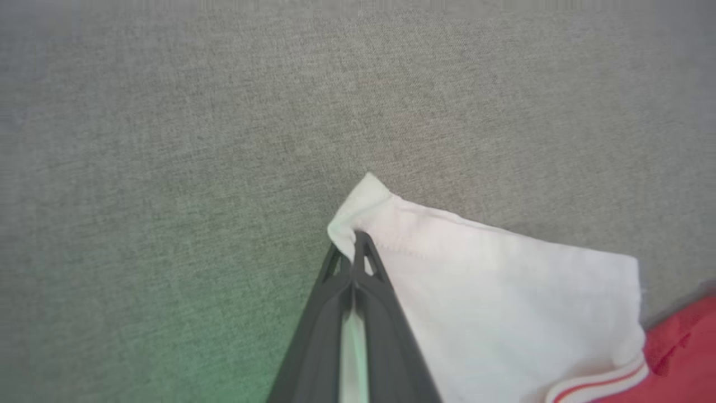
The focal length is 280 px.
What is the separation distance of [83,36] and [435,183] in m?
0.158

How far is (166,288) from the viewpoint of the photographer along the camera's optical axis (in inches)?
3.97

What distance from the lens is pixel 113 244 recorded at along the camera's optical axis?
0.099 metres

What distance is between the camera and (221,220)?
10.8cm

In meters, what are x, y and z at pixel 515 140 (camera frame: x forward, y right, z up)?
(0.139, 0.081, 0.027)

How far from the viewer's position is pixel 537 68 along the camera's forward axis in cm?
15.1

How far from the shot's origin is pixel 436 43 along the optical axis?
137 mm

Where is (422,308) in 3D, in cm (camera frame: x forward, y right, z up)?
(11.3, 2.7, -4.8)

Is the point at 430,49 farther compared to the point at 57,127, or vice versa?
the point at 430,49

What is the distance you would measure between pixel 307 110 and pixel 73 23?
10.1 centimetres

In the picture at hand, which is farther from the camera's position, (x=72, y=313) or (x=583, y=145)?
(x=583, y=145)

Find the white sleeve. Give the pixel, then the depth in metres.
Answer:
(503, 290), 0.121 metres

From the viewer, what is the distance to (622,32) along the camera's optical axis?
0.579ft

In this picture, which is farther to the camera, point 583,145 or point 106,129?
point 583,145

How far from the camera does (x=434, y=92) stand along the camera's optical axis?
132 mm

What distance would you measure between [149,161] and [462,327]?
0.145 m

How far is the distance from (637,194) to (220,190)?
225 mm

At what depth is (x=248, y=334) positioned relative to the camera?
10.3 centimetres
